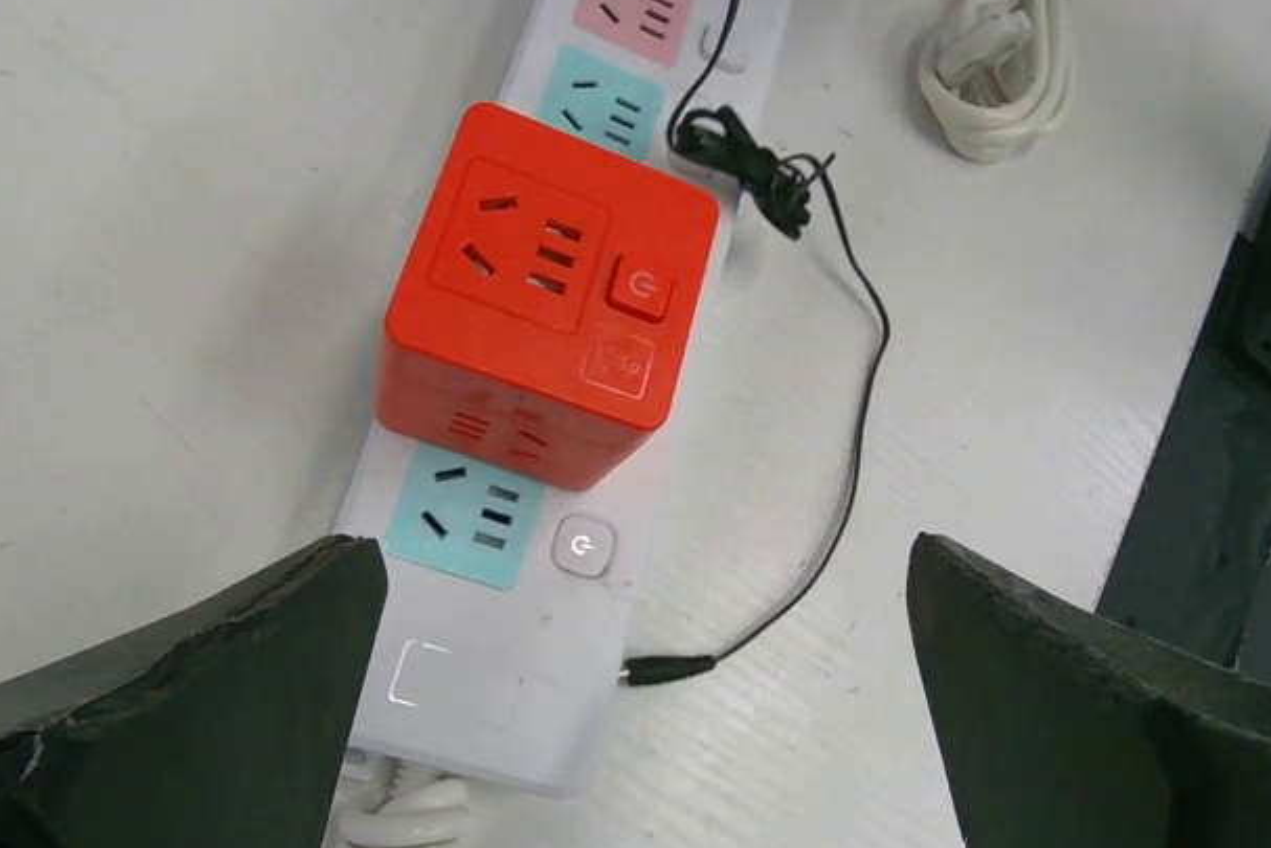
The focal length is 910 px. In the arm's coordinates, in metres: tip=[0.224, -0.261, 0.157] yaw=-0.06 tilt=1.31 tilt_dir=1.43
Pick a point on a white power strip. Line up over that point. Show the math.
White power strip: pixel (459, 689)
Going straight down, the gripper lands at: (548, 656)
Gap right in the picture ~ -0.021 m
Gap up in the picture ~ -0.009 m
Picture right, in the arm's axes = (cos(yaw), sin(yaw)) = (cos(-0.06), sin(-0.06)) = (0.998, -0.060)
Picture up, in the arm's axes = (-sin(yaw), cos(yaw)) = (0.060, 0.998)
Move = gap right * picture right + gap up * picture up = -0.021 * (0.998, -0.060) + (-0.009) * (0.060, 0.998) = (-0.021, -0.008) m
Target = tip + move = (0.224, -0.261) + (-0.021, -0.008) = (0.203, -0.269) m
Distance to move = sqrt((-0.021)**2 + (-0.008)**2) = 0.022 m
Already lined up (within 0.02 m)? 0.022 >= 0.02, so no
